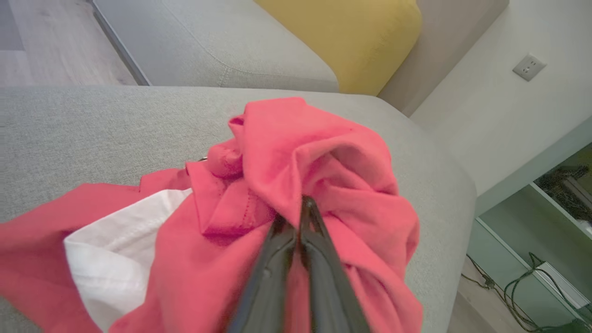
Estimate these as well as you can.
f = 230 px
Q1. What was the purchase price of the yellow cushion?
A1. The photo cannot show its price.

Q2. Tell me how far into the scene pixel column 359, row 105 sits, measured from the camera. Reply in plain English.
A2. It's 60.1 centimeters away.

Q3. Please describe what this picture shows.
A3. A gripper is holding a crumpled pinkish-red cloth with a white section above a grey upholstered seat, with a yellow cushion, a pale wall with an outlet, and some dark cables in the background.

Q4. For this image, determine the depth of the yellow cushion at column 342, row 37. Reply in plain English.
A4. Maybe 88.4 centimeters.

